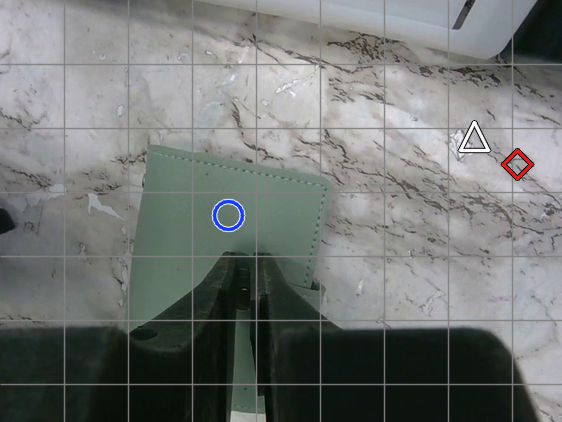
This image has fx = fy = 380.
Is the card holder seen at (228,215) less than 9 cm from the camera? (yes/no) no
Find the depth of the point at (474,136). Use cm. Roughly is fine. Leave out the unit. 15
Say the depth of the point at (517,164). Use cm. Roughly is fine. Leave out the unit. 15
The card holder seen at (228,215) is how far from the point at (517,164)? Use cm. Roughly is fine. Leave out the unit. 11
